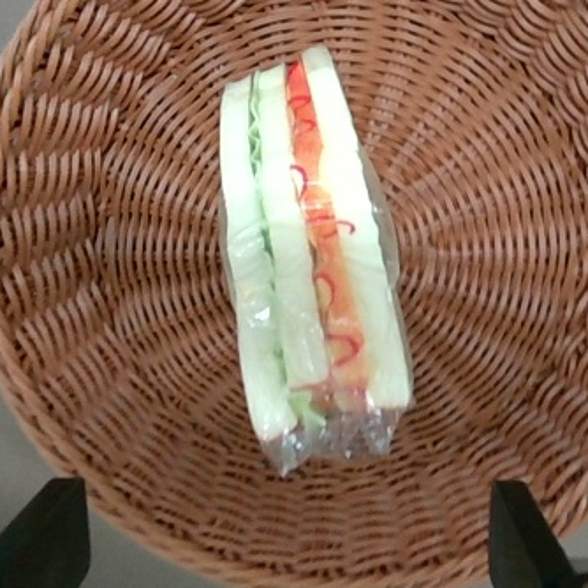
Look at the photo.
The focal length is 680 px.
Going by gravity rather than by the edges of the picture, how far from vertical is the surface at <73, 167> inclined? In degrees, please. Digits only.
27

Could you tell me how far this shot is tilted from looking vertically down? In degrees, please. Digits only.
14

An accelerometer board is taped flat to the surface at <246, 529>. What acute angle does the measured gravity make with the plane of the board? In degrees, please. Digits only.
35

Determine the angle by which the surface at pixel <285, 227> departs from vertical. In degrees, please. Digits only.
48

